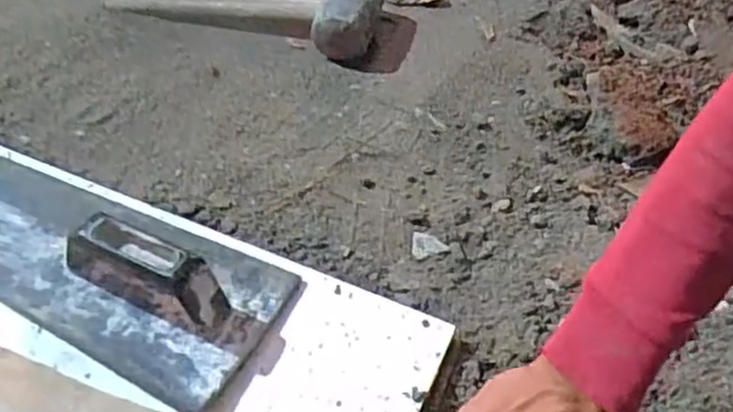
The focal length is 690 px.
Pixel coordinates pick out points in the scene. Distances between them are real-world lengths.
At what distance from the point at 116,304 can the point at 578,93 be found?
1.486 ft

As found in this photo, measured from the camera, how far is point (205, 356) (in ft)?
1.618

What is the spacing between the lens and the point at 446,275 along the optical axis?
0.554 meters

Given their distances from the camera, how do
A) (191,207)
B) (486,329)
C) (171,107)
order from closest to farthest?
1. (486,329)
2. (191,207)
3. (171,107)

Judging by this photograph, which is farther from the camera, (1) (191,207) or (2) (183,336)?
(1) (191,207)

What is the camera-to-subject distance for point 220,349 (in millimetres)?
495

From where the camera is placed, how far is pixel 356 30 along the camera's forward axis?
0.683m

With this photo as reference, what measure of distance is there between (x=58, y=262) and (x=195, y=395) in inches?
6.11

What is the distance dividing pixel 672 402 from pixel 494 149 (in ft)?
0.861

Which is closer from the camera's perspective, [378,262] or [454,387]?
[454,387]

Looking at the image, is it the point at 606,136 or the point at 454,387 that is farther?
the point at 606,136

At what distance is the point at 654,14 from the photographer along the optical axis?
76.3cm

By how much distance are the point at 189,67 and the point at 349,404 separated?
39.6cm

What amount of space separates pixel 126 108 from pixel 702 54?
601 millimetres

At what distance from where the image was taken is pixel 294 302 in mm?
523

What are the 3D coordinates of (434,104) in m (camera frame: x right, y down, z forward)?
(0.066, -0.098, 0.659)

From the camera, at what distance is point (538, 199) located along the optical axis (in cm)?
59.7

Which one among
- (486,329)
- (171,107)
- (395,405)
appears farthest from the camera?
(171,107)

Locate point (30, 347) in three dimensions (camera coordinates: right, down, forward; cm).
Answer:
(-22.7, 9.5, 51.6)

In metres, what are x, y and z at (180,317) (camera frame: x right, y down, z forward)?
(-0.127, 0.076, 0.511)

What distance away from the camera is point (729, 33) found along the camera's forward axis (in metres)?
0.730

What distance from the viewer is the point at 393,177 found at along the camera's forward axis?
0.620 m

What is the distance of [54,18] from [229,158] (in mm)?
284
